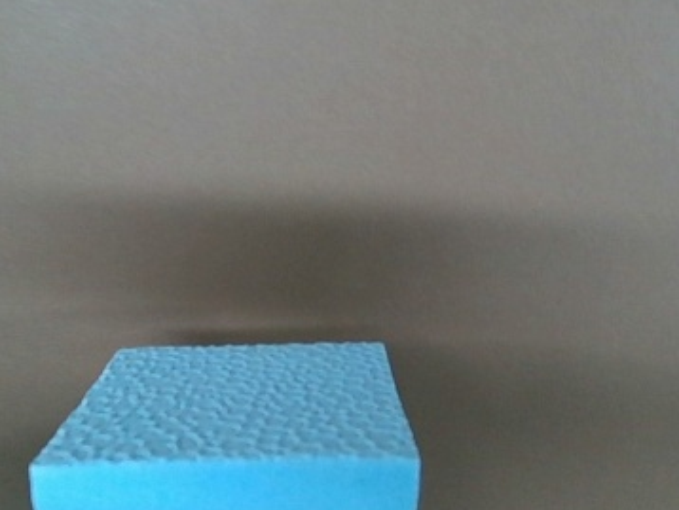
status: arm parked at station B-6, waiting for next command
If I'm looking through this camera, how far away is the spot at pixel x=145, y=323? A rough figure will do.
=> About 20 centimeters from the camera.
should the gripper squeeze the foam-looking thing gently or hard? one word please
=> gently
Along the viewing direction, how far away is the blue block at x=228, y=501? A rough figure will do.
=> Maybe 11 centimeters.
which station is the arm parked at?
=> station B-6
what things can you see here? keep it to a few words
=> a blue textured block, plain brownish-grey background
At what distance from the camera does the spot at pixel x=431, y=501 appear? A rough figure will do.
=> Maybe 23 centimeters.
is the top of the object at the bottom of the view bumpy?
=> yes, it's bumpy
